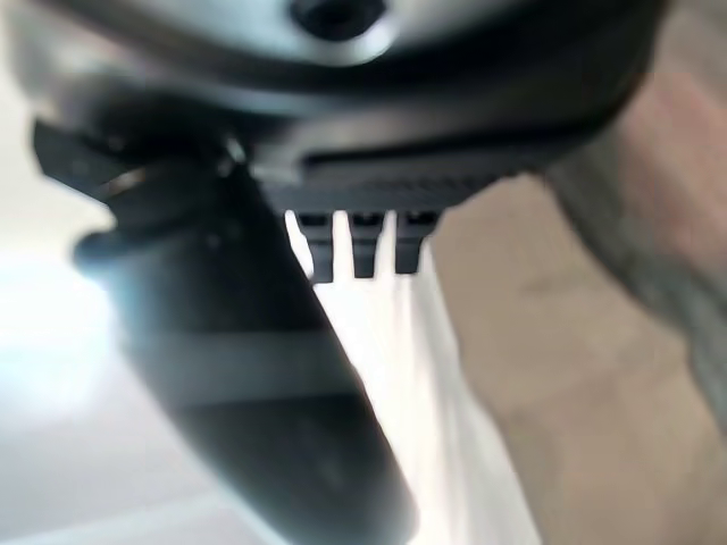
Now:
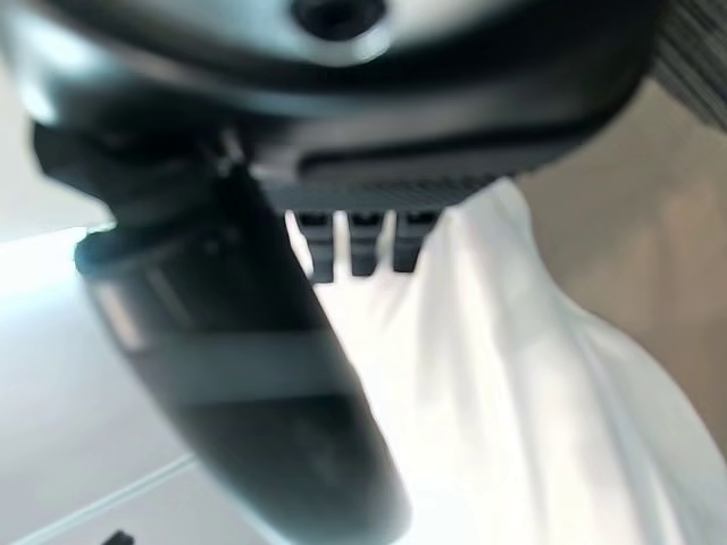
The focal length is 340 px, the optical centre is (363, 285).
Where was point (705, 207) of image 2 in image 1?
[611, 349]
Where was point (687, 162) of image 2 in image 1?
[607, 321]
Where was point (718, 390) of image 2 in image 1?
[568, 444]
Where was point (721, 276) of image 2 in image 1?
[604, 390]
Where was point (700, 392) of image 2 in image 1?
[552, 440]
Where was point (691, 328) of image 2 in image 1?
[561, 410]
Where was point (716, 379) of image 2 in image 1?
[569, 439]
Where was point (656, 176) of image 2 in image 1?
[573, 327]
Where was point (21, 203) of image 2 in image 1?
hidden
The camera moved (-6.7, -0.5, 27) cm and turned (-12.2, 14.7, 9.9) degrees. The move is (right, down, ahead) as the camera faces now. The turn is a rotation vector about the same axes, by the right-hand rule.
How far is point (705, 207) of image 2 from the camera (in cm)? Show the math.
Same point in image 1: (611, 349)
Lens distortion: small
Without the rotation = (611, 349) rotated by (12.2, -14.7, -9.9) degrees = (496, 242)
Parallax in x = 496 − 705 = -209 px
Pixels from centre = 496 − 363 = 133 px
Depth = (focal length × move right − pixels from centre × move ahead) ÷ parallax = (340 × (-6.7) − 133 × 27) ÷ (-209) = (-2278 − 3591) ÷ (-209) = -5869 ÷ (-209) = 28.1 cm
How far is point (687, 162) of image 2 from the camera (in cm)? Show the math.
Same point in image 1: (607, 321)
Lens distortion: small
Without the rotation = (607, 321) rotated by (12.2, -14.7, -9.9) degrees = (492, 218)
Parallax in x = 492 − 687 = -195 px
Pixels from centre = 492 − 363 = 129 px
Depth = (focal length × move right − pixels from centre × move ahead) ÷ parallax = (340 × (-6.7) − 129 × 27) ÷ (-195) = (-2278 − 3483) ÷ (-195) = -5761 ÷ (-195) = 29.5 cm
